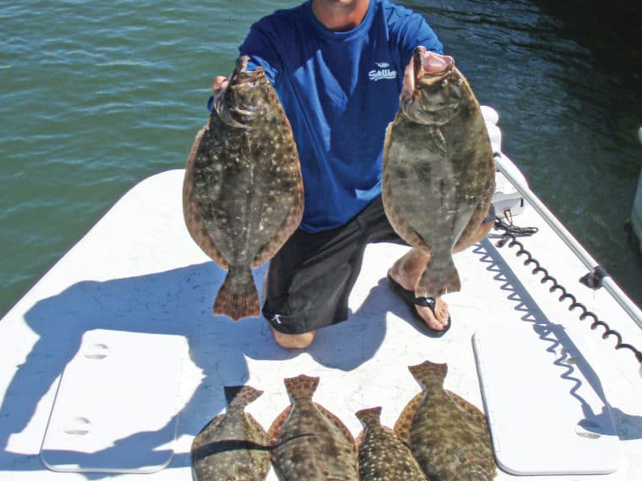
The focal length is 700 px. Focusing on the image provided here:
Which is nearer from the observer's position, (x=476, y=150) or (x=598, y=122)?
(x=476, y=150)

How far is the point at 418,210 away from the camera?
11.2ft

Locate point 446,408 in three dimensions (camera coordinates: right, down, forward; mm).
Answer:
(708, 950, 3901)

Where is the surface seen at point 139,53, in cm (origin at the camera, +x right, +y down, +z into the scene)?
(-264, -273, 1028)

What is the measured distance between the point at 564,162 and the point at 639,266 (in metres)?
2.25

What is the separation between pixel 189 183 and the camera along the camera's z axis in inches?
128

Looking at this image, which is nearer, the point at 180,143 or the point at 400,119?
the point at 400,119

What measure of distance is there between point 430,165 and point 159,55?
7.92 metres

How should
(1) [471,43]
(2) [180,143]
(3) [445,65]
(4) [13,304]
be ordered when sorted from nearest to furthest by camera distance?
(3) [445,65]
(4) [13,304]
(2) [180,143]
(1) [471,43]

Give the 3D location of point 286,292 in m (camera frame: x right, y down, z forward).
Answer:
(-0.21, 0.33, 4.34)

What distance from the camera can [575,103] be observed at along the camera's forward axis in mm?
10491

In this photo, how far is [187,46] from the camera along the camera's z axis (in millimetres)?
10499

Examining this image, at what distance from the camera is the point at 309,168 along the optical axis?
411 centimetres

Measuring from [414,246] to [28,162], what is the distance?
5792 millimetres

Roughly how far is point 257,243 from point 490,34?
10.4 meters

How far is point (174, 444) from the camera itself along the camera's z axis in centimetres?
375

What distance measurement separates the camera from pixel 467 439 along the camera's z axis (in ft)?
12.1

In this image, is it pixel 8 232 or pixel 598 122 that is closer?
pixel 8 232

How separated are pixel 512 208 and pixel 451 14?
8761mm

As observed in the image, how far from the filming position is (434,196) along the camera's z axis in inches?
132

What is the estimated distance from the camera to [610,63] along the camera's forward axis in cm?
1162

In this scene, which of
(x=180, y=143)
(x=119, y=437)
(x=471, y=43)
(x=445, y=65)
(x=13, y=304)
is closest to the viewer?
(x=445, y=65)

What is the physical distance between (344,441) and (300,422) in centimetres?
27
